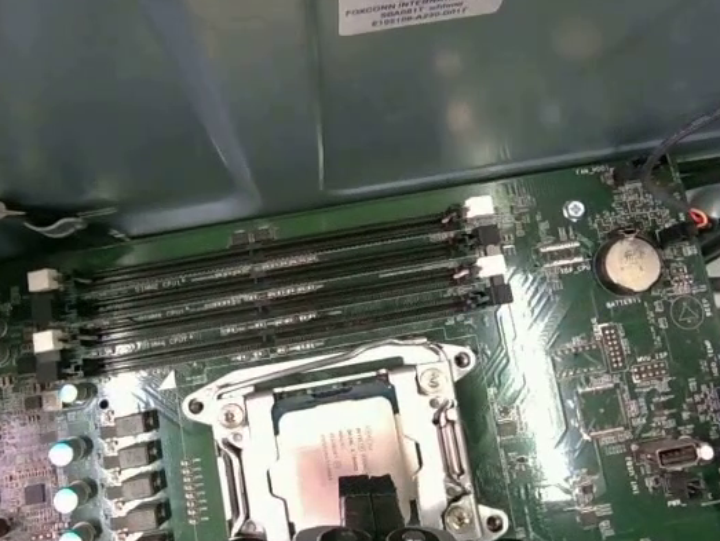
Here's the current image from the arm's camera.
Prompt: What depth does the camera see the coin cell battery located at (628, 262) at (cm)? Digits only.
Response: 19.7

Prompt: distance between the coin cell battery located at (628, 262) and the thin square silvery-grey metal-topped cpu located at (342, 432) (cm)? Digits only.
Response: 11.7

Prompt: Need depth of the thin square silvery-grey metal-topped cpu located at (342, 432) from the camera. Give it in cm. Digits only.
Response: 17.9

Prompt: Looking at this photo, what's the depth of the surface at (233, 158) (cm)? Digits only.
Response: 15.2

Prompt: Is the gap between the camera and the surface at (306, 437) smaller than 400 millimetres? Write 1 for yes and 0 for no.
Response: 1

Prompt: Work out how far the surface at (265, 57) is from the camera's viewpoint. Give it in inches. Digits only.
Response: 4.1

